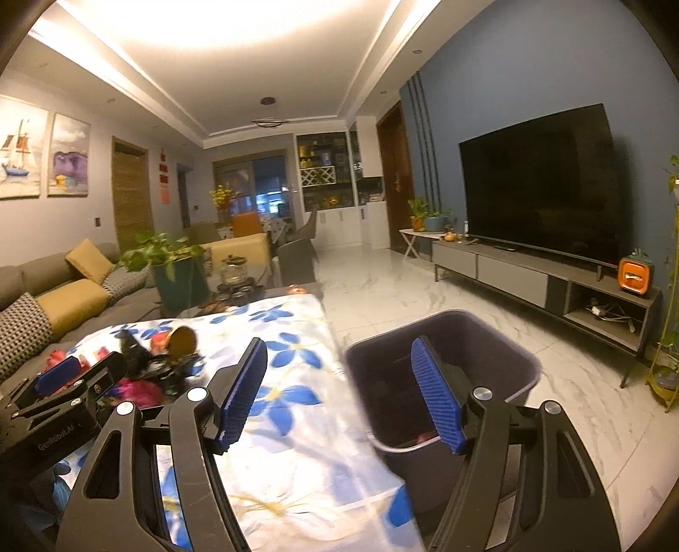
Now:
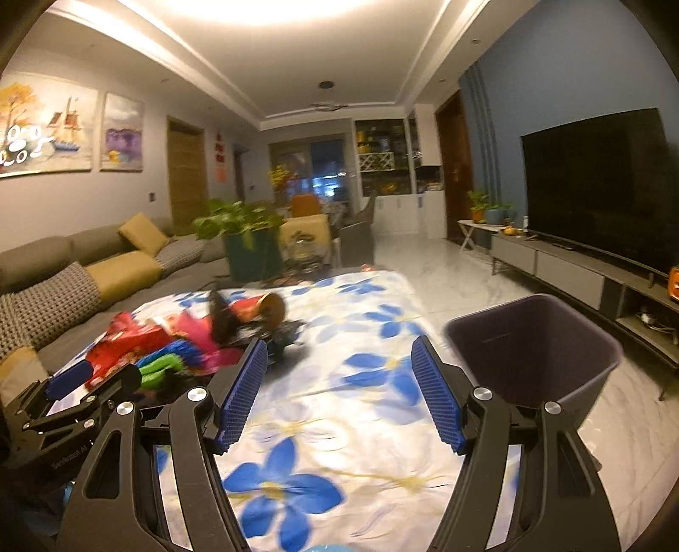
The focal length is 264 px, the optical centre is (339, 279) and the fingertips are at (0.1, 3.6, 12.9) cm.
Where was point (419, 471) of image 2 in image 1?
[284, 497]
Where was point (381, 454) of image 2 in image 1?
[251, 479]
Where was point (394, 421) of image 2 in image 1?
[265, 449]
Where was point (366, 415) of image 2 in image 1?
[243, 443]
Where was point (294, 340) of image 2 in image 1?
[193, 372]
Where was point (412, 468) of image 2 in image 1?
[278, 493]
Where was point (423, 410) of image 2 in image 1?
[293, 440]
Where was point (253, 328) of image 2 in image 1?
[160, 362]
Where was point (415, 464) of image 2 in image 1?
[280, 490]
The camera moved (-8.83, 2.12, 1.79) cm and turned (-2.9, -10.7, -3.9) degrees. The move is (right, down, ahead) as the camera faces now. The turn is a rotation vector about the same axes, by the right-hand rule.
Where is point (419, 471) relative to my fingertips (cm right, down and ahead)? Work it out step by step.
Match in image 1: (284, 497)
Lens distortion: too large to triangulate
Depth by eye ≈ 15.6 cm
Right of the camera ≈ 6.2 cm
Down from the camera ≈ 14.7 cm
Offset = (right, down, depth) - fingertips = (6.2, 14.7, 15.6) - (0.1, 3.6, 12.9) = (6.1, 11.1, 2.7) cm
Between the fingers? no
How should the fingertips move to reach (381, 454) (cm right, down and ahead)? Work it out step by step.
Match in image 1: (251, 479)
Lens distortion: too large to triangulate
Depth by eye ≈ 17.5 cm
Right of the camera ≈ 3.4 cm
Down from the camera ≈ 14.0 cm
Offset = (right, down, depth) - fingertips = (3.4, 14.0, 17.5) - (0.1, 3.6, 12.9) = (3.3, 10.4, 4.6) cm
Between the fingers? no
